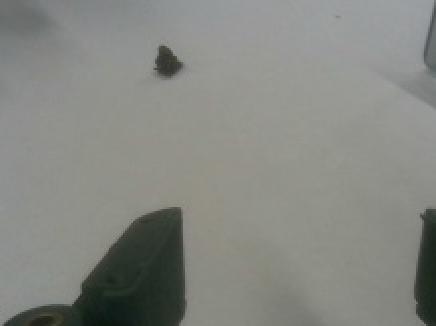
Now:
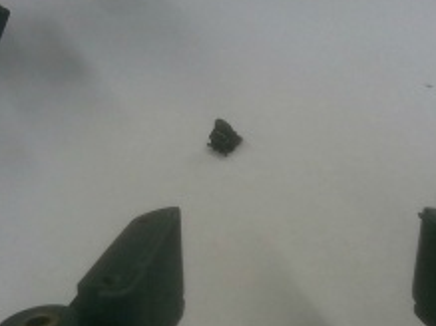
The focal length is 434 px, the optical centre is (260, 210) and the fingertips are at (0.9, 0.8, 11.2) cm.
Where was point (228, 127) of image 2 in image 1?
[170, 52]
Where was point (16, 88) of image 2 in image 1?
out of view
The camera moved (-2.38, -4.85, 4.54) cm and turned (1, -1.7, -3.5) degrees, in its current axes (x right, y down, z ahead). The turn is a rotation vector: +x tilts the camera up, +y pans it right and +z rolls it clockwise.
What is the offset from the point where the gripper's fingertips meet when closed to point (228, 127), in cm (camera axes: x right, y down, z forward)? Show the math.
In image 1: (170, 52)
Lens distortion: small
Corrected for the turn = (170, 52) rotated by (-1, 1.7, 3.5) degrees = (193, 57)
Disparity in y = 57 - 127 = -70 px
Pixels from centre = 57 - 210 = -153 px
Depth = (focal length · move down - pixels from centre · move ahead) / disparity = (434 · (-4.85) - (-153) · 4.54) / (-70) = (-2104.9 - (-694.62)) / (-70) = -1410.28 / (-70) = 20.1 cm
Right of the camera = (x - centre x) · depth / focal length = (228 - 260) · 20.1 / 434 = -1.5 cm
Down from the camera = (y - centre y) · depth / focal length = (127 - 210) · 20.1 / 434 = -3.8 cm
Offset = (right, down, depth) - fingertips = (-1.5, -3.8, 20.1) - (0.9, 0.8, 11.2) = (-2.4, -4.6, 8.9) cm
Between the fingers? no
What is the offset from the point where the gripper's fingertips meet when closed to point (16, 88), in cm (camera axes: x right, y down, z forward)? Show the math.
In image 1: out of view, so can't triangulate
Depth by eye ≈ 24.0 cm
Right of the camera = (x - centre x) · depth / focal length = (16 - 260) · 24.0 / 434 = -13.5 cm
Down from the camera = (y - centre y) · depth / focal length = (88 - 210) · 24.0 / 434 = -6.7 cm
Offset = (right, down, depth) - fingertips = (-13.5, -6.7, 24.0) - (0.9, 0.8, 11.2) = (-14.4, -7.5, 12.8) cm
Between the fingers? no
